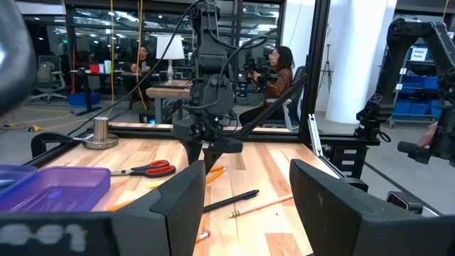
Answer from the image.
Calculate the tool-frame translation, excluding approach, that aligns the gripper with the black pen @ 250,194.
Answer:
right by 1.3 inches and down by 9.0 inches
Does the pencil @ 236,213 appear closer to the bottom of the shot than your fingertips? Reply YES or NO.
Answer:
YES
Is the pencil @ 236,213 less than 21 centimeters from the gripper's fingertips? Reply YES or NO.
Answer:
NO
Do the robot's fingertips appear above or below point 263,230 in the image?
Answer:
above
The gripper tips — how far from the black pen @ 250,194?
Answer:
14.9 inches
